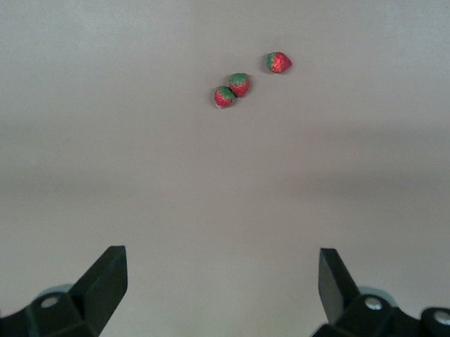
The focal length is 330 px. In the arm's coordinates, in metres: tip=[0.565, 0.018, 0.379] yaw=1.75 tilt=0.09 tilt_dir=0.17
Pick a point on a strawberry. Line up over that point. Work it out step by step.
Strawberry: at (239, 81)
Where the gripper would land: (239, 125)
Offset right in the picture: about 0.002 m
Offset up in the picture: about 0.072 m
Picture right, in the arm's axes = (cos(yaw), sin(yaw)) = (cos(1.75), sin(1.75)) = (-0.178, 0.984)
Picture up, in the arm's axes = (-sin(yaw), cos(yaw)) = (-0.984, -0.178)
Move = offset right * picture right + offset up * picture up = 0.002 * (-0.178, 0.984) + 0.072 * (-0.984, -0.178) = (-0.071, -0.011) m
Target = tip + move = (0.565, 0.018) + (-0.071, -0.011) = (0.494, 0.007) m
Distance to move = sqrt((-0.071)^2 + (-0.011)^2) = 0.072 m
Lined up already (within 0.02 m)? 0.072 >= 0.02, so no
